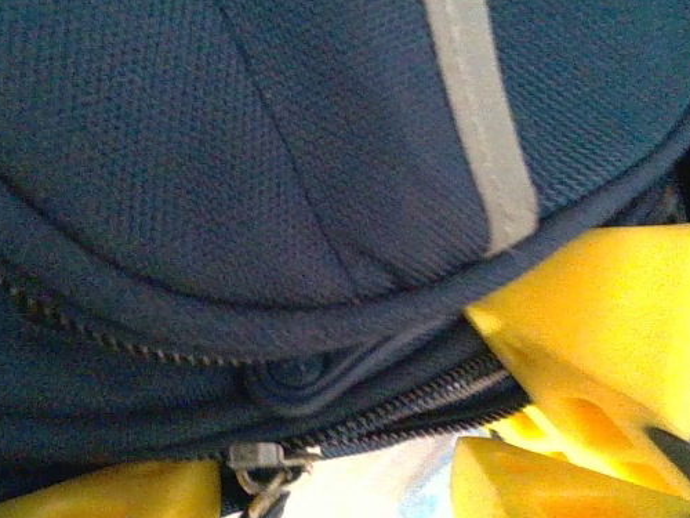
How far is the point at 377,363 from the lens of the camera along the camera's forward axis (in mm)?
76

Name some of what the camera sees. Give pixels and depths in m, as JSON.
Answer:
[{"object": "navy student bag", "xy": [159, 112], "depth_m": 0.062}]

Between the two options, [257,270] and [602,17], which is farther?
[602,17]

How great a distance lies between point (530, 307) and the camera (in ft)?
0.288

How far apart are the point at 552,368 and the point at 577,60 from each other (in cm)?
4.6

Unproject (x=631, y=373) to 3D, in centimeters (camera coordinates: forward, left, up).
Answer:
(7.7, -4.0, -1.6)

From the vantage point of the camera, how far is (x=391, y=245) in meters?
0.065

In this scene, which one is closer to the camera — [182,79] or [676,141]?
[182,79]

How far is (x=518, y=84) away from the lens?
2.84 inches

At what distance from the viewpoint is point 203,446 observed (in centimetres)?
7.3

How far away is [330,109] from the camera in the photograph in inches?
2.40

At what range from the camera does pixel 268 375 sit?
6.7 cm

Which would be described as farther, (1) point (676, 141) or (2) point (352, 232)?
(1) point (676, 141)

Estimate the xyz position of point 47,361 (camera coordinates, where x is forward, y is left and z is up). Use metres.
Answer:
(0.066, 0.037, -0.013)

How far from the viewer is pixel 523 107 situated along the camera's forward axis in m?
0.072

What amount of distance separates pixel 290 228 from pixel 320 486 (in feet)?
0.391

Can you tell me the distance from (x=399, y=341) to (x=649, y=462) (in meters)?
0.042

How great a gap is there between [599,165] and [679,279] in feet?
0.075
